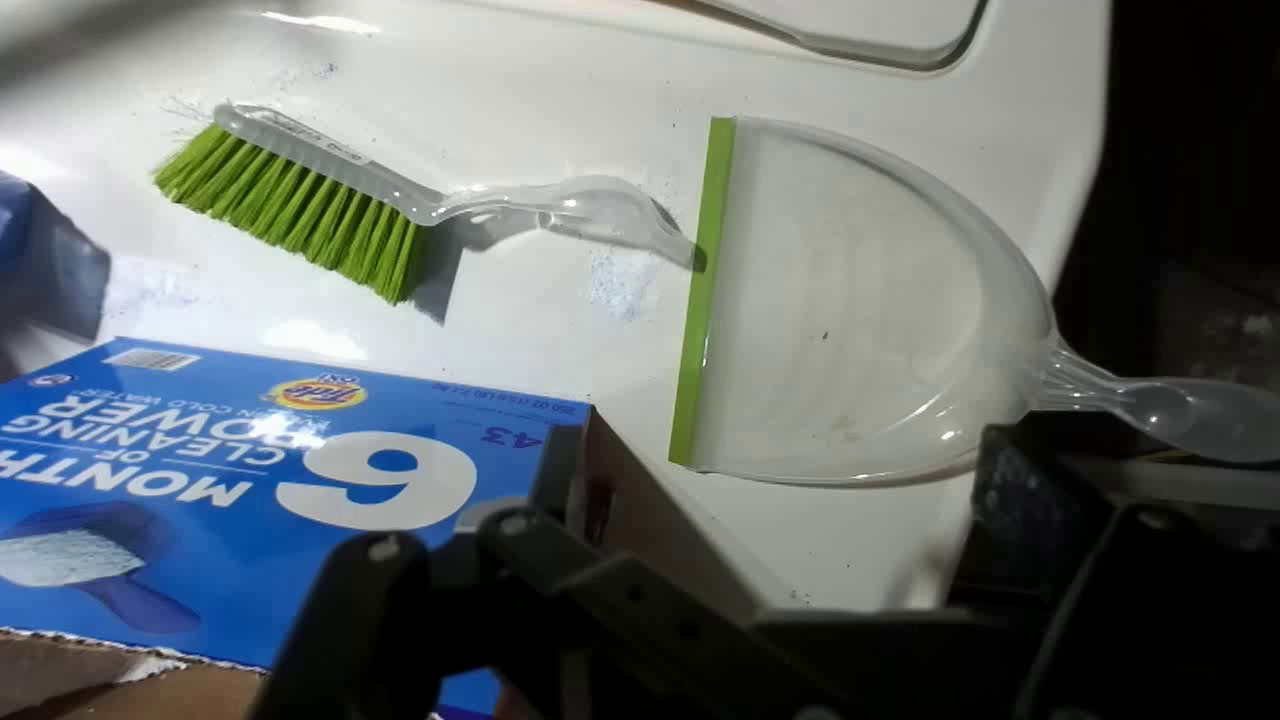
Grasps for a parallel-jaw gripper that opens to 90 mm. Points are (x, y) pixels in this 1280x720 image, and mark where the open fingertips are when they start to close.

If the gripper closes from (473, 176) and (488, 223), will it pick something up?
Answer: Yes

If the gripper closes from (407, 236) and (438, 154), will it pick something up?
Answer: Yes

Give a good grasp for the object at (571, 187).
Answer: [[475, 236], [489, 163]]

